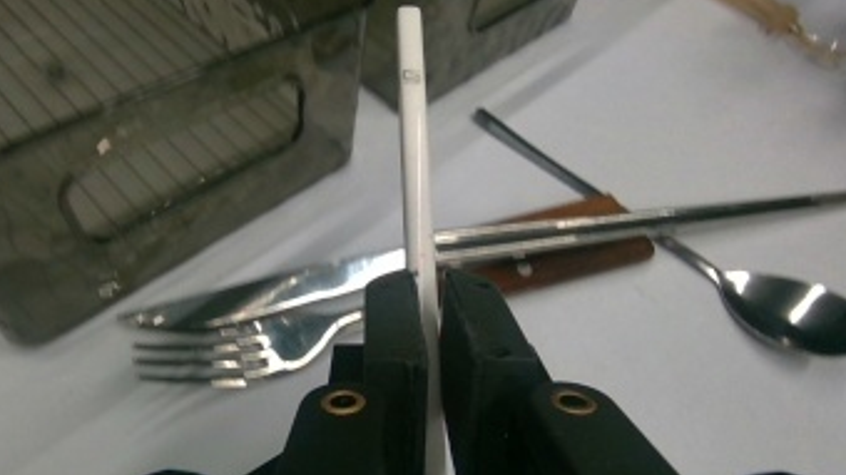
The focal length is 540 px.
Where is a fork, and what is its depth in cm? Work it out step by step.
Position in the image: (262, 349)
Opposite edges: (141, 376), (352, 330)
Size in pixels = √((352 - 141)² + (376 - 330)²) = 216 px
Actual size ≈ 7.4 cm
Distance from the camera = focal length × actual size / size in pixels = 540 × 7.4 / 216 = 18.5 cm
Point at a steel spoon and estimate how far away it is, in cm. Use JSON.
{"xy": [802, 317], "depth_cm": 20.9}
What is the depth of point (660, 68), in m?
0.309
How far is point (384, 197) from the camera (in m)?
0.235
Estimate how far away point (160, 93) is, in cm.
14.6
